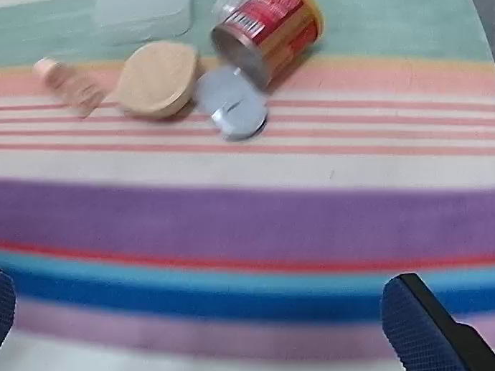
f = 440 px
> With a single light equally far from each, which of the striped cloth seen at x=186, y=212 or the grey-blue disc would shade a tinier patch of the surface behind it?
The grey-blue disc
> A tray lid slides in from the camera's right side. Which is hidden first: the beige powder puff or the pink cap seen at x=72, y=86?
The beige powder puff
> Could the robot's hand more easily wrap fully around the grey-blue disc than around the striped cloth seen at x=186, y=212?
Yes
> Turning the picture a quarter turn clockwise, is the pink cap seen at x=72, y=86 then above or below the beige powder puff?
Above
